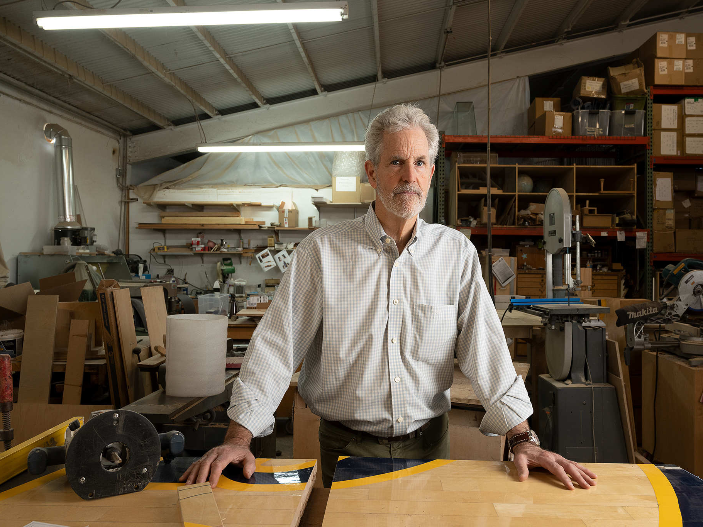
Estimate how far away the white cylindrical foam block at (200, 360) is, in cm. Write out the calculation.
Endpoints: (196, 314), (196, 397)
Real span ≈ 36.0 cm
Span in the image = 397 - 314 = 83 px
Focal length ≈ 440 px
Depth = focal length * real span / span in the image = 440 * 36.0 / 83 = 190.8 cm
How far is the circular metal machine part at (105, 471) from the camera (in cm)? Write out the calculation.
Endpoints: (66, 453), (160, 453)
Real span ≈ 19.4 cm
Span in the image = 160 - 66 = 94 px
Depth = focal length * real span / span in the image = 440 * 19.4 / 94 = 90.8 cm
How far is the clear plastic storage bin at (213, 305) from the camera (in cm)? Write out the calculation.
Endpoints: (198, 304), (228, 304)
Real span ≈ 28.9 cm
Span in the image = 228 - 198 = 30 px
Depth = focal length * real span / span in the image = 440 * 28.9 / 30 = 423.9 cm
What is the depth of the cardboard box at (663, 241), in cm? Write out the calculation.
Endpoints: (653, 241), (674, 241)
Real span ≈ 25.0 cm
Span in the image = 674 - 653 = 21 px
Depth = focal length * real span / span in the image = 440 * 25.0 / 21 = 523.8 cm
